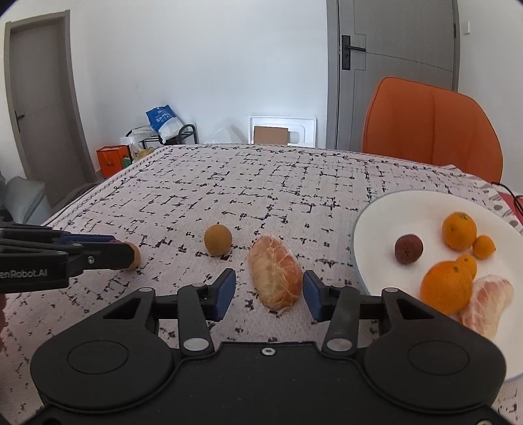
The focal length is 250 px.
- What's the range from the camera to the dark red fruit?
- 17.4 cm
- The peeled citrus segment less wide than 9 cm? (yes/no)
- yes
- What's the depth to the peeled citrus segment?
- 17.2 cm
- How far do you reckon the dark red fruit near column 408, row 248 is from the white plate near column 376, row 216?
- 4.1 cm
